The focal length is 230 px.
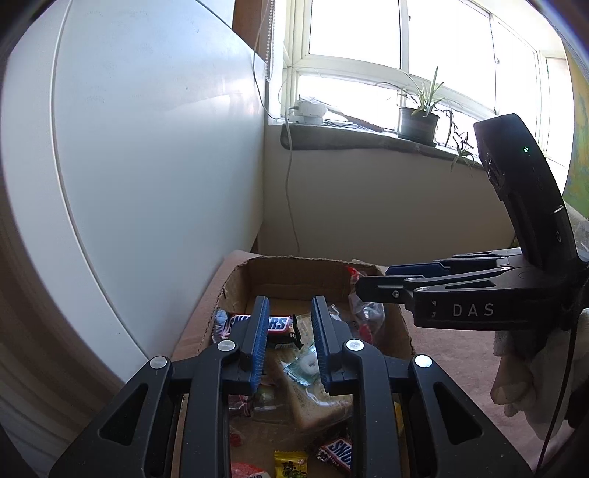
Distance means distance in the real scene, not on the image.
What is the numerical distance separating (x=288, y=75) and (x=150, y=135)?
4.157 ft

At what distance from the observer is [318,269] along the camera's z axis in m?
0.264

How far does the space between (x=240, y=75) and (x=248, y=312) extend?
0.408 meters

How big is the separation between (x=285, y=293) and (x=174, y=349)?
0.153 meters

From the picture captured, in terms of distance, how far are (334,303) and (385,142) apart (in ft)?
1.774

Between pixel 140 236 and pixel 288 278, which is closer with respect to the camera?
pixel 140 236

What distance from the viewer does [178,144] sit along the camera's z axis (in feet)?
0.667

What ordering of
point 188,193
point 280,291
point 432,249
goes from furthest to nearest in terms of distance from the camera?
1. point 432,249
2. point 280,291
3. point 188,193

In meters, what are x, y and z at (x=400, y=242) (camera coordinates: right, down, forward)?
(0.391, -0.005, 0.734)

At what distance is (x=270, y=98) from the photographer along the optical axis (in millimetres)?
573

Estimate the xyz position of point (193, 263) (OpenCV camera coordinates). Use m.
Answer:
(-0.125, 0.025, 0.275)

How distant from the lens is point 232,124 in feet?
1.152

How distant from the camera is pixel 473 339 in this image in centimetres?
21.3

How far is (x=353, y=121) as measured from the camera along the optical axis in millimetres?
937

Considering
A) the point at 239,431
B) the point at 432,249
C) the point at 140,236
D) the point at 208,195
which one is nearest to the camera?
the point at 239,431

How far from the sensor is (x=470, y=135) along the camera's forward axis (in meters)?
1.117

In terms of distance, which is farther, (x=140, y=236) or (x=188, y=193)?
(x=188, y=193)

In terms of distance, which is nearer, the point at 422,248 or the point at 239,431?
the point at 239,431

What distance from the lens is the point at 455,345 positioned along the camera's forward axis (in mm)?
211

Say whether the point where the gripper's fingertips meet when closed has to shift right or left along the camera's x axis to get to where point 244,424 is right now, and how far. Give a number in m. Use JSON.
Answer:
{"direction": "left", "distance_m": 0.037}

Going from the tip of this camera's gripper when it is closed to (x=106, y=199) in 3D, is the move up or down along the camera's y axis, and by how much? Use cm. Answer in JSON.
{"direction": "up", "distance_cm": 6.6}

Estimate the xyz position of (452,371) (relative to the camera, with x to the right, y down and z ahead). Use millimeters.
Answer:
(188, 148, 181)

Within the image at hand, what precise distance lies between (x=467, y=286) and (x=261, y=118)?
61.1 centimetres

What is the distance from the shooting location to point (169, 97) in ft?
0.530

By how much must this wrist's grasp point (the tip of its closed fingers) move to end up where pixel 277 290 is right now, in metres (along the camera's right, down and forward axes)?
(-0.016, 0.023, 0.148)

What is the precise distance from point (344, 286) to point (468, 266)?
159 mm

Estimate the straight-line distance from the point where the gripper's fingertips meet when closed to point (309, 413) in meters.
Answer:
0.091
